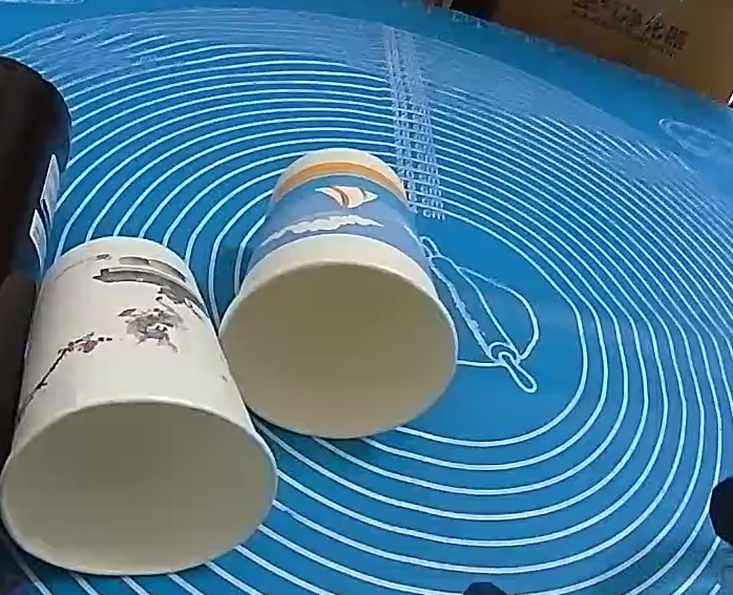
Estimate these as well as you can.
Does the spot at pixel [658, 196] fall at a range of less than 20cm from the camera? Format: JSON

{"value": false}

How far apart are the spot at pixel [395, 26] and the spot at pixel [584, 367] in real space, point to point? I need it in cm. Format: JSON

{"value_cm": 30.4}

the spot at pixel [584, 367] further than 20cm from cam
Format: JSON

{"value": true}

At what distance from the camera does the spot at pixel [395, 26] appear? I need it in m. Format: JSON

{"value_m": 0.517}

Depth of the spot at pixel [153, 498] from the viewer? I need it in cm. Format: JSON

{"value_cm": 18.3}

